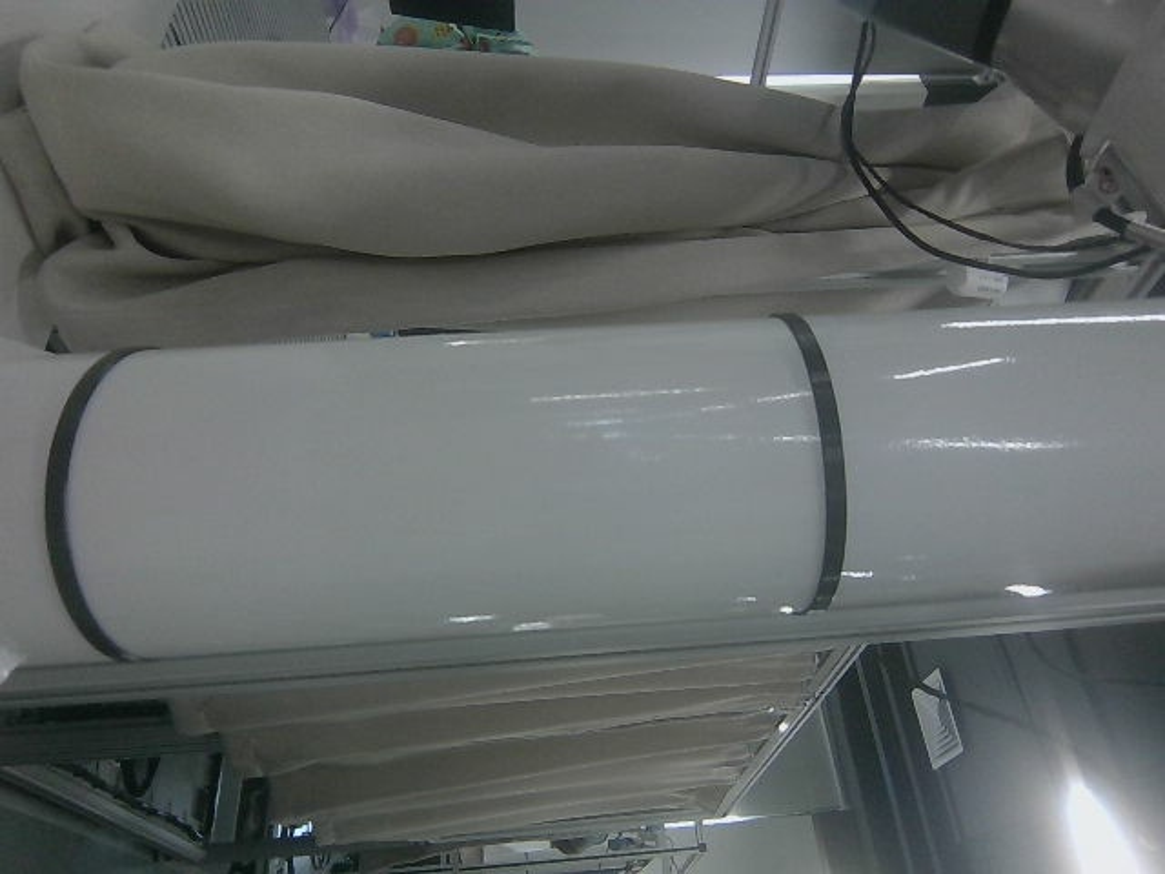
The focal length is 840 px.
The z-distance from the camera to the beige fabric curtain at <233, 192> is 57.9 centimeters.
